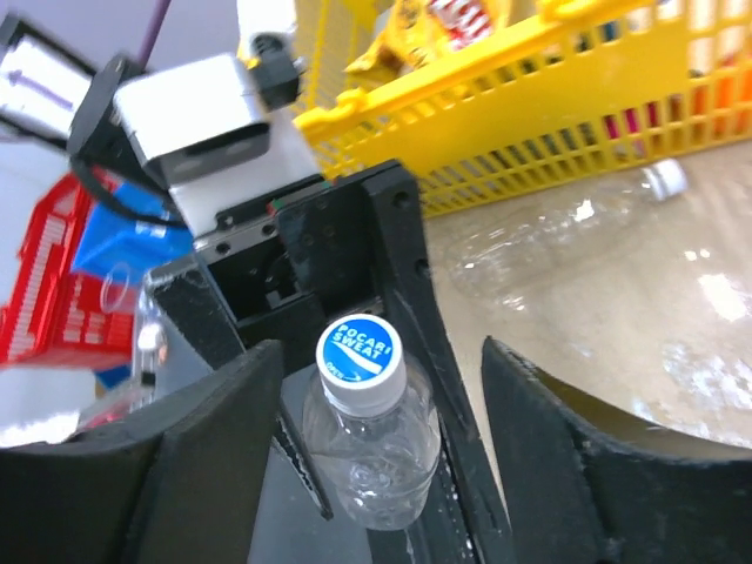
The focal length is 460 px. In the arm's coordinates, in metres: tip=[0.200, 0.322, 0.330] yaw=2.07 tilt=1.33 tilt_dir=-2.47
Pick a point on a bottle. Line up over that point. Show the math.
Bottle: pixel (371, 435)
Going straight down, the gripper lands at: (393, 349)
Offset right in the image ≈ -0.028 m
Offset up in the image ≈ -0.024 m
Image right, in the arm's axes = (cos(yaw), sin(yaw)) = (cos(2.07), sin(2.07)) = (-0.479, 0.878)
Image up, in the arm's axes = (-sin(yaw), cos(yaw)) = (-0.878, -0.479)
Move = offset right × image right + offset up × image up = -0.028 × (-0.479, 0.878) + (-0.024) × (-0.878, -0.479) = (0.034, -0.013) m
New position = tip + move = (0.200, 0.322) + (0.034, -0.013) = (0.234, 0.309) m
Length of the move = √(0.034² + (-0.013)²) = 0.036 m
Lined up already (within 0.02 m)? 0.036 ≥ 0.02, so no
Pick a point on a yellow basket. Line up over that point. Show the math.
Yellow basket: pixel (562, 100)
Going straight down, the gripper lands at: (393, 349)
Offset right in the image ≈ 0.043 m
Offset up in the image ≈ 0.212 m
Image right, in the arm's axes = (cos(yaw), sin(yaw)) = (cos(2.07), sin(2.07)) = (-0.479, 0.878)
Image up, in the arm's axes = (-sin(yaw), cos(yaw)) = (-0.878, -0.479)
Move = offset right × image right + offset up × image up = 0.043 × (-0.479, 0.878) + 0.212 × (-0.878, -0.479) = (-0.207, -0.064) m
New position = tip + move = (0.200, 0.322) + (-0.207, -0.064) = (-0.007, 0.258) m
Length of the move = √((-0.207)² + (-0.064)²) = 0.217 m
Lined up already (within 0.02 m)? 0.217 ≥ 0.02, so no
